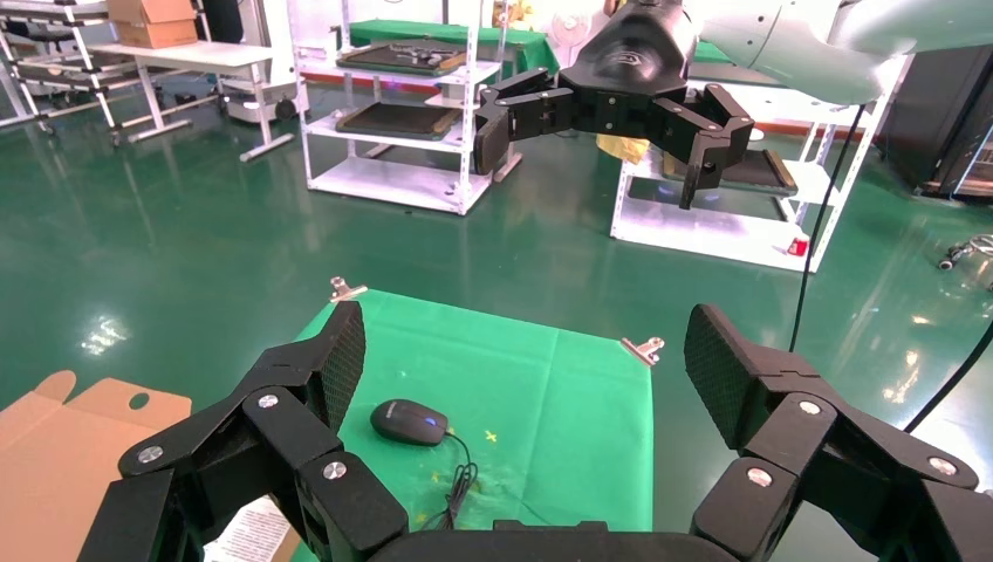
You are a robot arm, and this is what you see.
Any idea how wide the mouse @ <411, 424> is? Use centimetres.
5.6cm

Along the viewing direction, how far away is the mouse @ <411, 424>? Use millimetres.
713mm

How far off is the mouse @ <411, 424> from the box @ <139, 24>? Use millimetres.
3925mm

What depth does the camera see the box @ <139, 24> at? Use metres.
3.312m

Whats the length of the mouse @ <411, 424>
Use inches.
4.2in

